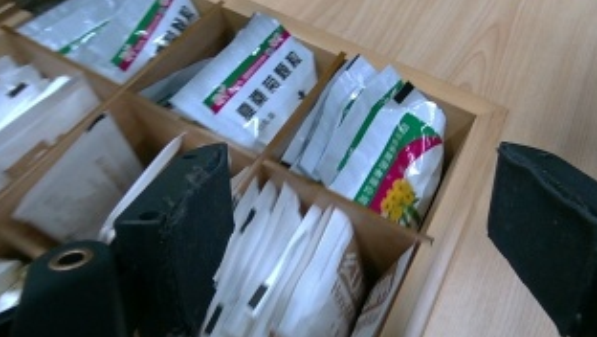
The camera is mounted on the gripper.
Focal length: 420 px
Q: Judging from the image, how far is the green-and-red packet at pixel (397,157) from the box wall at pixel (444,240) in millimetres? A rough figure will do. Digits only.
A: 44
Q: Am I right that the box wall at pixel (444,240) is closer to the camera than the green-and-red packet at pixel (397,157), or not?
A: Yes.
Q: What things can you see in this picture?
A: Packets, a divided wooden box, a wood-grain surface, black gripper fingers
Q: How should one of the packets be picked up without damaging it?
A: Pinch its top edge gently and lift straight up
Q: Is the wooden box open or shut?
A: Open
